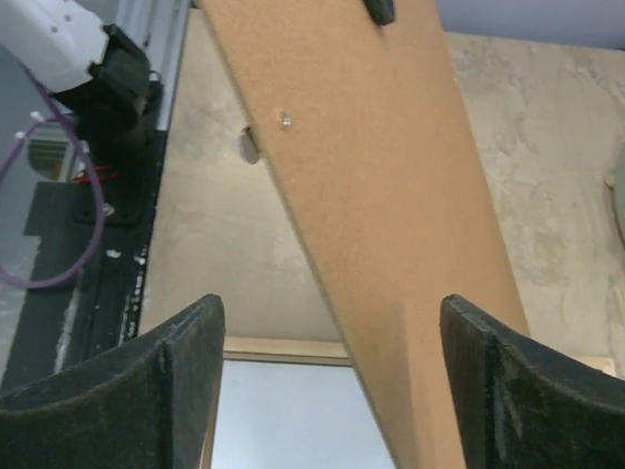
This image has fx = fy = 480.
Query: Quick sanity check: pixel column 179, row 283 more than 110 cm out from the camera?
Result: No
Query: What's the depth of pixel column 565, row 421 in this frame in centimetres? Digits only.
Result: 6.4
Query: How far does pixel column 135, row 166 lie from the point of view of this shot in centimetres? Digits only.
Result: 56.1
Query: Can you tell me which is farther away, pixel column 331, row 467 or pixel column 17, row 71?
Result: pixel column 17, row 71
